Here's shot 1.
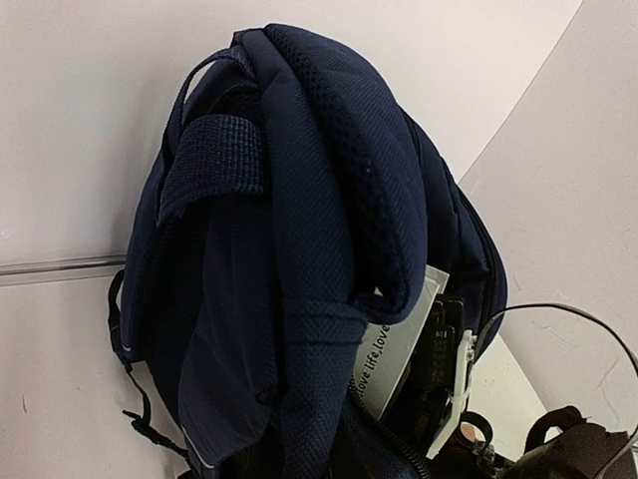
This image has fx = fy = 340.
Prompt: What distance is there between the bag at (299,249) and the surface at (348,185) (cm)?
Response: 1.9 centimetres

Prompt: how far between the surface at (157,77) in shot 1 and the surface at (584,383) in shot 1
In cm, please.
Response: 102.0 centimetres

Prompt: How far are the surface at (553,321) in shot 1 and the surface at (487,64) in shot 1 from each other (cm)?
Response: 60.3 centimetres

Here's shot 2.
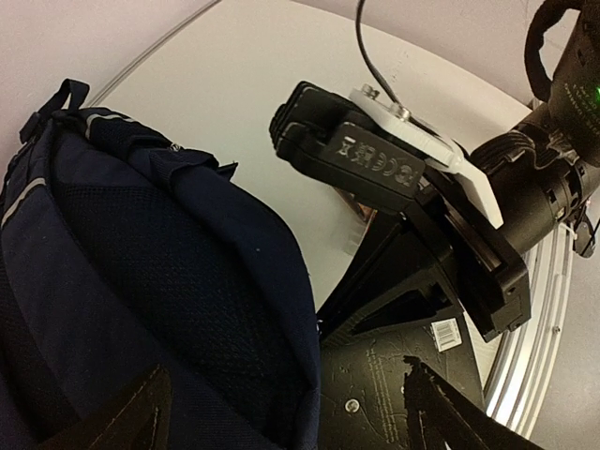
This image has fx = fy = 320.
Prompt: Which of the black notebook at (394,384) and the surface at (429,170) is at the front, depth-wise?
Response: the surface at (429,170)

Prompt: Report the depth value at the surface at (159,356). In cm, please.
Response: 14.1 centimetres

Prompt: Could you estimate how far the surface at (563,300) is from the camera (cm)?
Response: 33.5 centimetres

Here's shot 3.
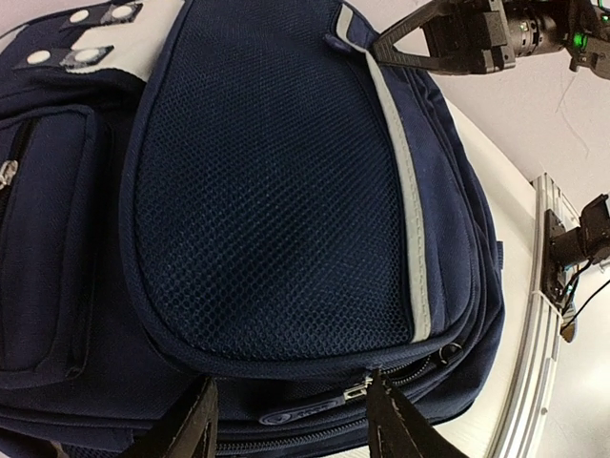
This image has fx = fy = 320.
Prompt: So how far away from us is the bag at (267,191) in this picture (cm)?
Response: 10.2 centimetres

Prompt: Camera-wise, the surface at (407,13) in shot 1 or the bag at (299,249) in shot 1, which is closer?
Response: the bag at (299,249) in shot 1

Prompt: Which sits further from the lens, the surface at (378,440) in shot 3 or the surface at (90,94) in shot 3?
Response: the surface at (90,94) in shot 3

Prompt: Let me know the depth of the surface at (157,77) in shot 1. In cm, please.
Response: 34.1 centimetres

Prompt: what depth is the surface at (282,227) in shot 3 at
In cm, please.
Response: 9.9 centimetres

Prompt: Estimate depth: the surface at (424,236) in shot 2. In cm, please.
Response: 12.8 centimetres

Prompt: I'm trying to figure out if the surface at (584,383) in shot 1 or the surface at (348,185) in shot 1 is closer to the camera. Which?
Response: the surface at (348,185) in shot 1

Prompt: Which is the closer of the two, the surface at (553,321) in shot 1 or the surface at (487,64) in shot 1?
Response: the surface at (487,64) in shot 1

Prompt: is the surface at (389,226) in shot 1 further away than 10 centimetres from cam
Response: no

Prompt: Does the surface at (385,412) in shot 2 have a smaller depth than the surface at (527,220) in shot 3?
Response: yes

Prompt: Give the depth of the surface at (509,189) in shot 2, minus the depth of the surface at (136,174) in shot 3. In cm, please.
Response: 3.4 centimetres

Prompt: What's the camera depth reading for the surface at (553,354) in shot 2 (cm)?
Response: 30.6 centimetres

